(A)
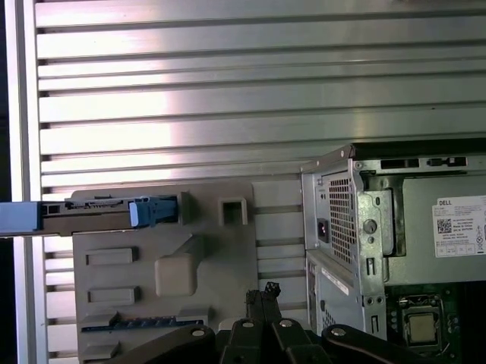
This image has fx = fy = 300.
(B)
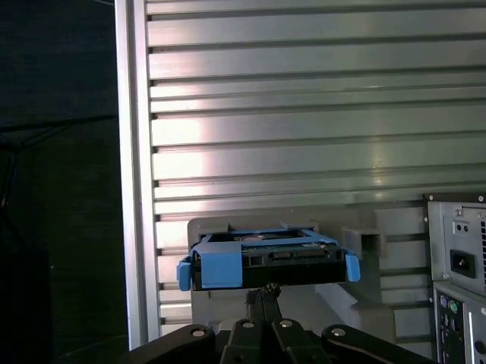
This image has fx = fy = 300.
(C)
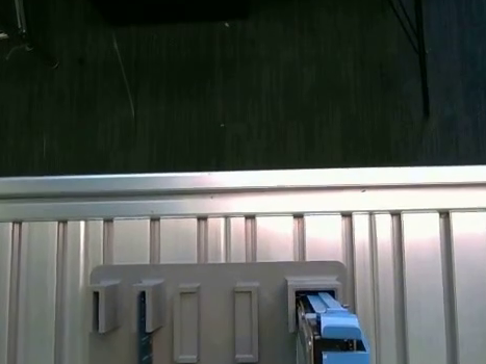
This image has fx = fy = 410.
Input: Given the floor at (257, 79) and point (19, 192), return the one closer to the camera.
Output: point (19, 192)
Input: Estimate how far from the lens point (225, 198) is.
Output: 339 mm
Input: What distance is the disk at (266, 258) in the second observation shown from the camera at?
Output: 194 mm
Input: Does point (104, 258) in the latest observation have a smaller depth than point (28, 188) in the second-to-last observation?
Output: yes
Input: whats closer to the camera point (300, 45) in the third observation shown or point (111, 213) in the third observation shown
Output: point (111, 213) in the third observation shown
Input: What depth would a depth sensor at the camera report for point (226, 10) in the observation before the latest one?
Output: 354 mm
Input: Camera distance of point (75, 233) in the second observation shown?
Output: 1144 mm
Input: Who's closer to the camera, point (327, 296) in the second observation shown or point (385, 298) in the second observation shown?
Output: point (327, 296) in the second observation shown
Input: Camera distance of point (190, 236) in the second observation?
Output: 339 mm
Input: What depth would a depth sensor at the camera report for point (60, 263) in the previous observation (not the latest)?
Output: 1140 mm
